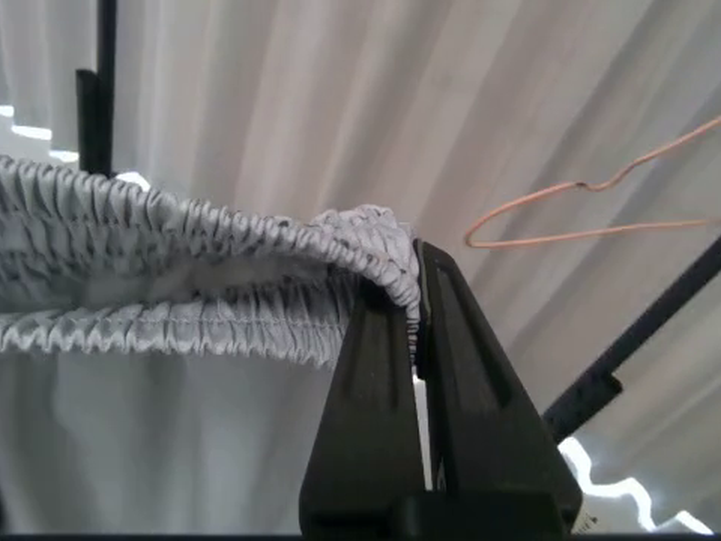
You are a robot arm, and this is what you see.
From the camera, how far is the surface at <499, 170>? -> 1.13 m
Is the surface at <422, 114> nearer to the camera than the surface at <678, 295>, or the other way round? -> the surface at <678, 295>
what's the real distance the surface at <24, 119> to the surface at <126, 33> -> 0.59 m
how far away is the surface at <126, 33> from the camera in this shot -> 1.35 m
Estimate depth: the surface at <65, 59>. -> 1.45 m
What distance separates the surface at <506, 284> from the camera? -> 1.25 m
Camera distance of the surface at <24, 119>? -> 1.64 m
